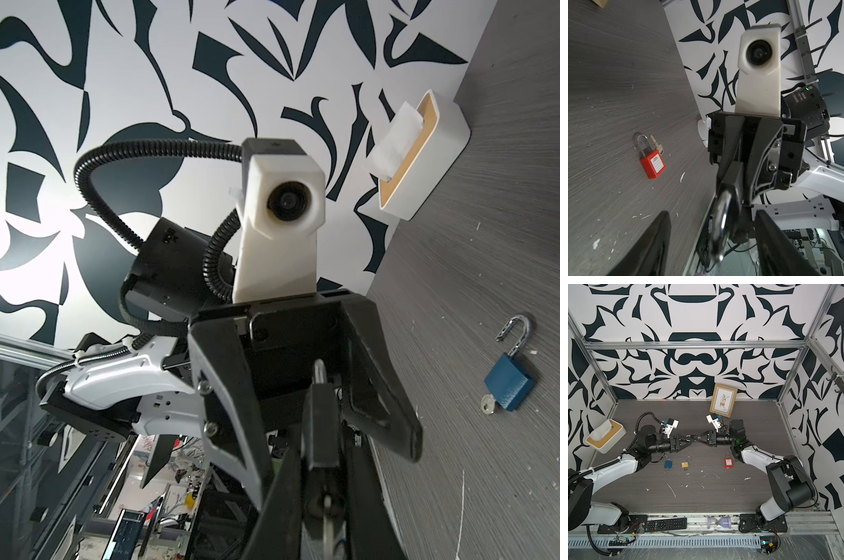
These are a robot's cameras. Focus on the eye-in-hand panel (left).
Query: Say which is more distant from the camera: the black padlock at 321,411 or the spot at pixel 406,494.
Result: The spot at pixel 406,494, it's more distant.
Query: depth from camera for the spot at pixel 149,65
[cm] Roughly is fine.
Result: About 60 cm.
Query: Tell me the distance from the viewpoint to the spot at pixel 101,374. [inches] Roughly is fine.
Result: Roughly 15 in.
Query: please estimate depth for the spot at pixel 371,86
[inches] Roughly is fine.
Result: Approximately 24 in.
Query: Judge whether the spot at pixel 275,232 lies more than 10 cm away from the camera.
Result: yes
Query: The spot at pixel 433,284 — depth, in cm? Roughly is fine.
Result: Close to 43 cm.
